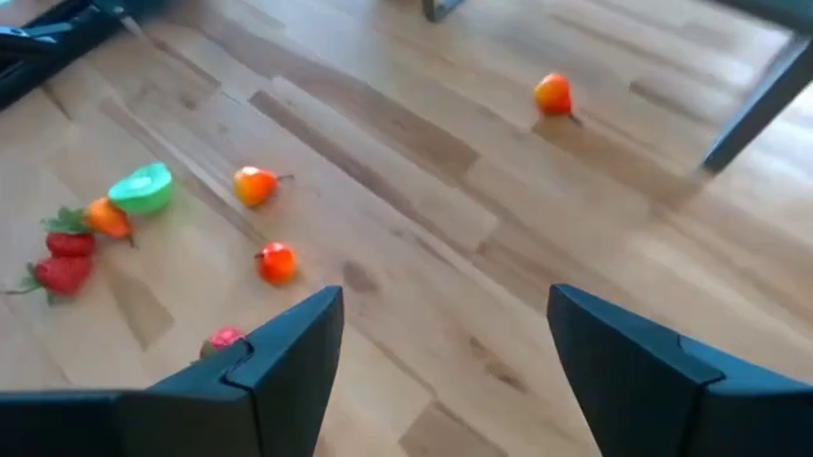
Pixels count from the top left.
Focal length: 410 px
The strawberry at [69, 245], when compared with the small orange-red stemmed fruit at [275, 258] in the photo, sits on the left.
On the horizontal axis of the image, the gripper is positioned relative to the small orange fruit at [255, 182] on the right.
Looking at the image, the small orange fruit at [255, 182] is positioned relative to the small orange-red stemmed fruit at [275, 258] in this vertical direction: up.
